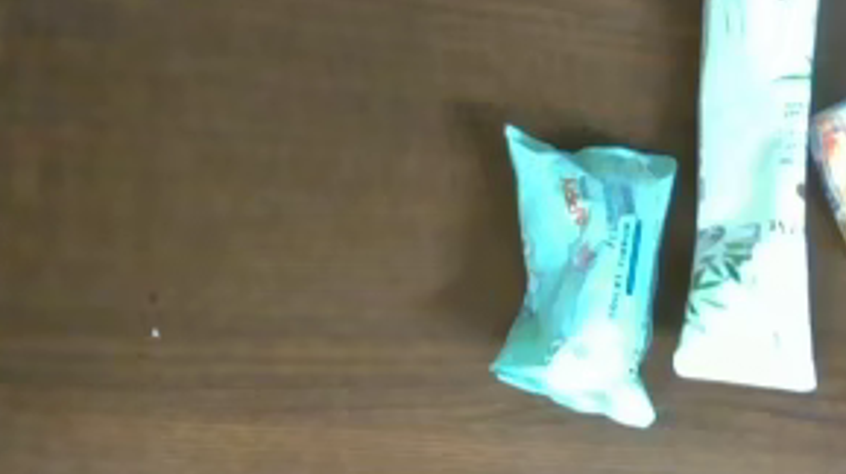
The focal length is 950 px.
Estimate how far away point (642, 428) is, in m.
0.438
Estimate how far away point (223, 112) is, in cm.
41.6
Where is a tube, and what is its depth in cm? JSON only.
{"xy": [745, 346], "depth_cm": 40.2}
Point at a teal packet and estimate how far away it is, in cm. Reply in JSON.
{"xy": [595, 191], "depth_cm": 38.9}
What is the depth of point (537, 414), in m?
0.431
